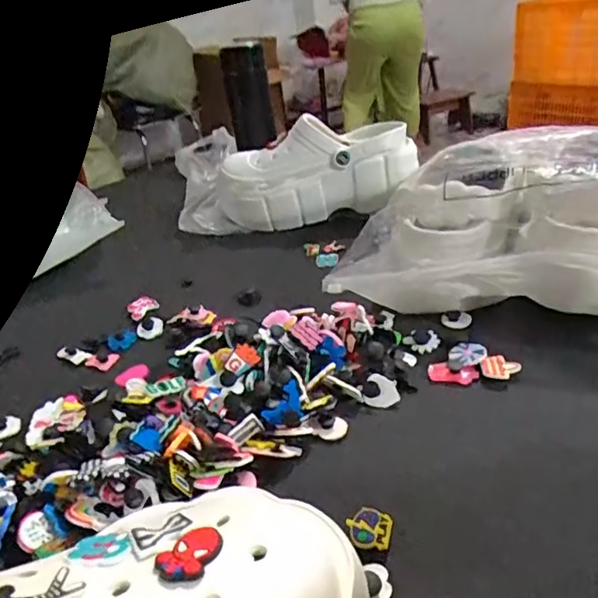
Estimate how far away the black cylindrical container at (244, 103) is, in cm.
77.9
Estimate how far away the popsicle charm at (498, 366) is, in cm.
39.1
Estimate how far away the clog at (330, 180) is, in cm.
66.7
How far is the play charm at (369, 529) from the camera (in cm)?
29.3
